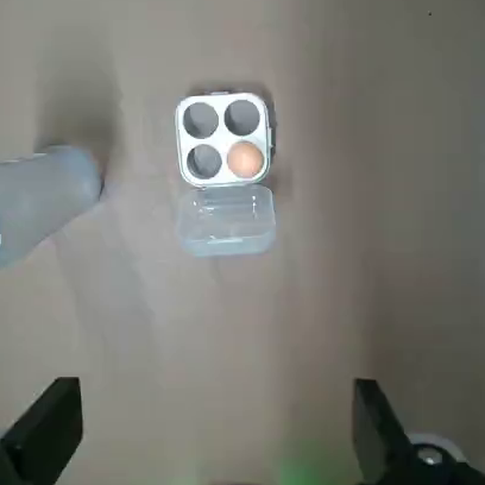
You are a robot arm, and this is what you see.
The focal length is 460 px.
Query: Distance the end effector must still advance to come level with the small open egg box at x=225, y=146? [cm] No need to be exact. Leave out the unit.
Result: 38
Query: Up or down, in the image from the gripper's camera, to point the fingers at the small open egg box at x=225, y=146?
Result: up
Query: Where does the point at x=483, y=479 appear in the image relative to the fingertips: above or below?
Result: below
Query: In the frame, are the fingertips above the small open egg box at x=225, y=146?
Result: no
